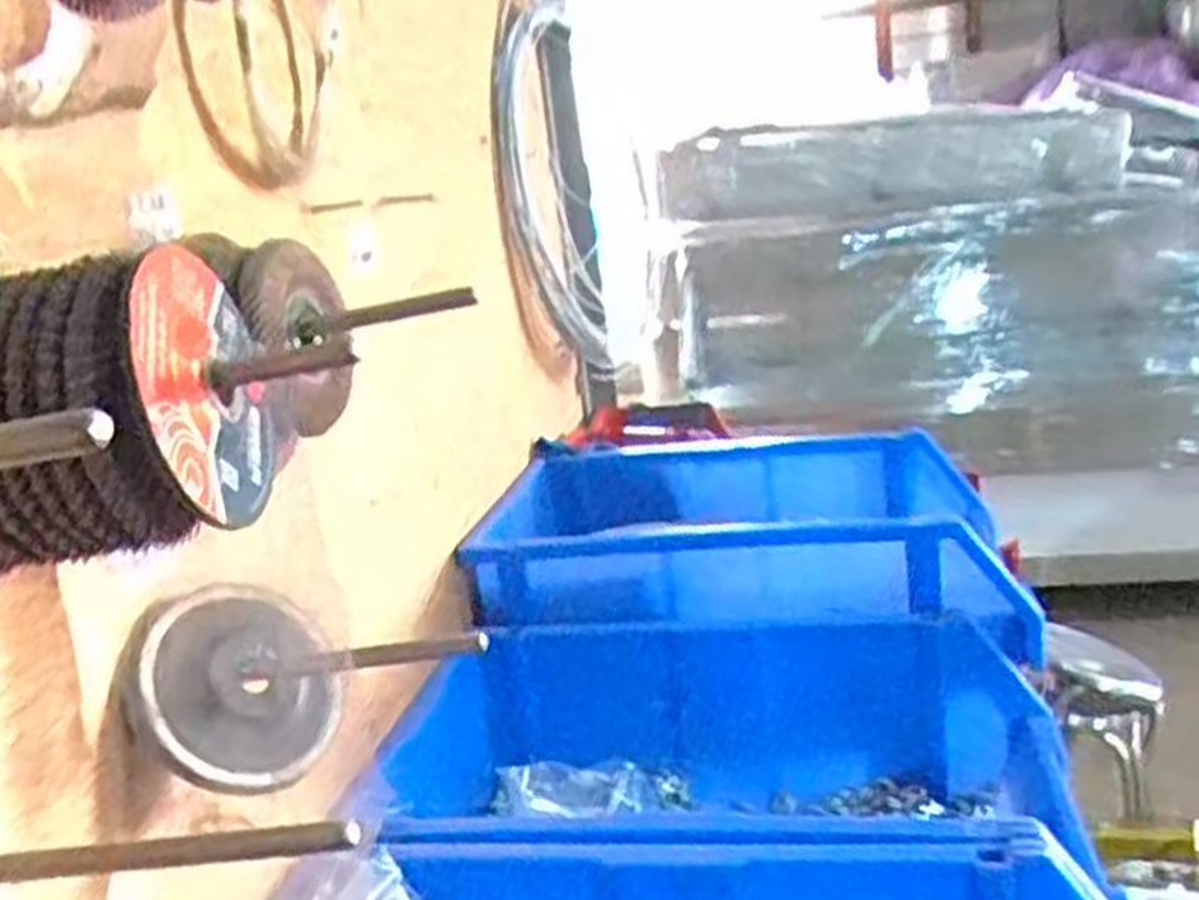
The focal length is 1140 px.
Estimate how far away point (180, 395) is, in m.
0.399
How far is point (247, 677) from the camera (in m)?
0.510
